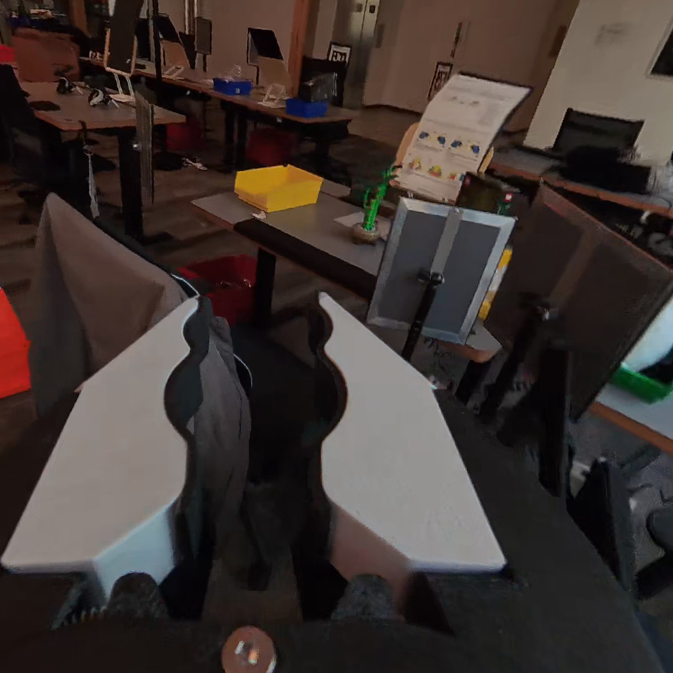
**In the actual world, pixel <533, 432> is how far from pixel <659, 220>?**
That's roughly 7.8 feet.

**Which has more distance from the camera: pixel <636, 121> or pixel <22, 393>?**
Probably pixel <636, 121>.

**Work out how far pixel <332, 337> is from the camera's viewpoint.**
I'd say 0.4 feet.

